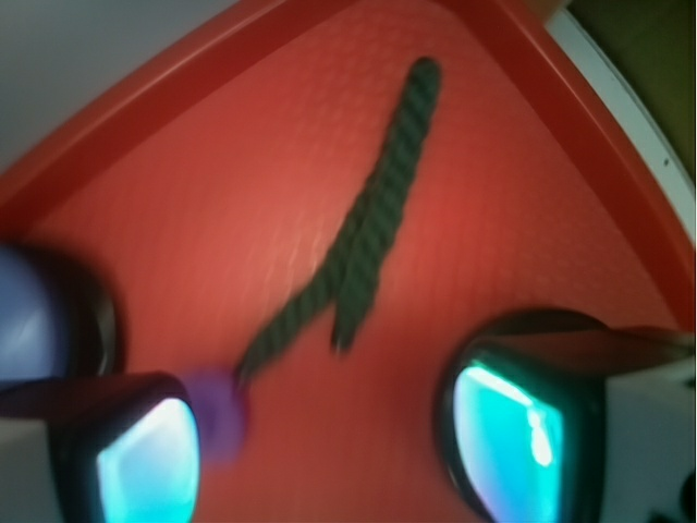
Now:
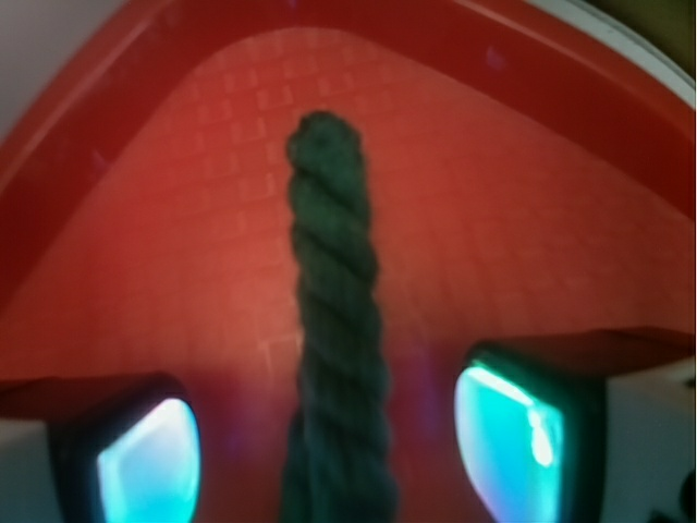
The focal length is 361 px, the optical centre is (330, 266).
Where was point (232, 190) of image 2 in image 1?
[357, 82]
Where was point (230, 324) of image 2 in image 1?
[334, 150]
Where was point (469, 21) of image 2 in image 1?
[517, 40]
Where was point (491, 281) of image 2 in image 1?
[471, 179]
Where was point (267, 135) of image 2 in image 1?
[385, 59]
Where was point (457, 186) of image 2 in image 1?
[474, 127]
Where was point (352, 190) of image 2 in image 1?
[421, 106]
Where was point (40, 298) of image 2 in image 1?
[232, 99]
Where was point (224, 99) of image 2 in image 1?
[368, 29]
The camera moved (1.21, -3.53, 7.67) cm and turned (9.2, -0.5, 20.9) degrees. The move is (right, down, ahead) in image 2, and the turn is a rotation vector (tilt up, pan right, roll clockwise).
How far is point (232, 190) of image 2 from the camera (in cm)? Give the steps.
In image 1: (357, 82)
Lens distortion: small
Without the rotation = (357, 82) rotated by (-9.2, 0.5, -20.9) degrees = (305, 151)
Disparity in x = 305 - 232 = 73 px
Pixels from centre = 305 - 330 = -25 px
Depth = (focal length × move right - pixels from centre × move ahead) / disparity = (361 × 1.21 - (-25) × 7.67) / 73 = (436.81 - (-191.75)) / 73 = 628.56 / 73 = 8.6 cm
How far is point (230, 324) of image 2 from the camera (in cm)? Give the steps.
In image 1: (334, 150)
Lens distortion: small
Without the rotation = (334, 150) rotated by (-9.2, 0.5, -20.9) degrees = (307, 215)
Disparity in y = 215 - 324 = -109 px
Pixels from centre = 215 - 266 = -51 px
Depth = (focal length × move down - pixels from centre × move ahead) / disparity = (361 × (-3.53) - (-51) × 7.67) / (-109) = (-1274.33 - (-391.17)) / (-109) = -883.16 / (-109) = 8.1 cm
